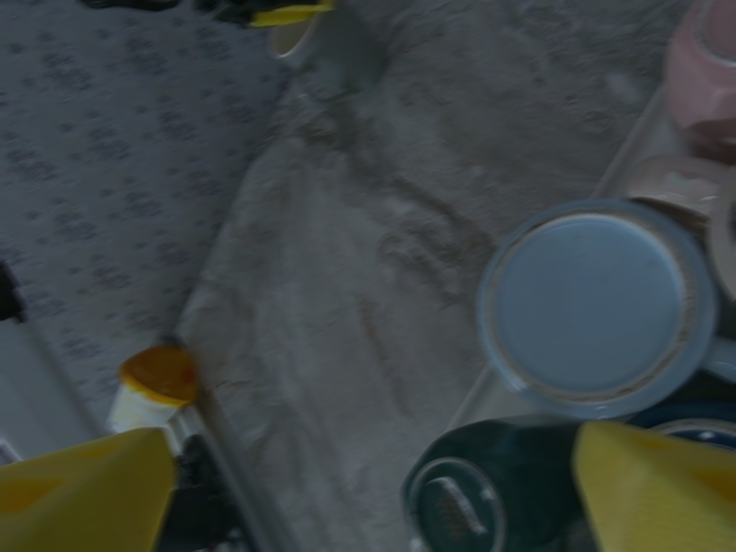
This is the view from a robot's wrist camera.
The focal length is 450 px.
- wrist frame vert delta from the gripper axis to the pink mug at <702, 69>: up 0.071 m
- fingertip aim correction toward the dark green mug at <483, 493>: right 0.046 m; down 0.088 m
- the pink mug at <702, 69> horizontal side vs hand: right
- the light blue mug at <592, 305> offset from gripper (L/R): right 0.100 m
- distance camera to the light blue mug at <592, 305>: 0.202 m
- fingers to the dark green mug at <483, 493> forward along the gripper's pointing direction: 0.059 m
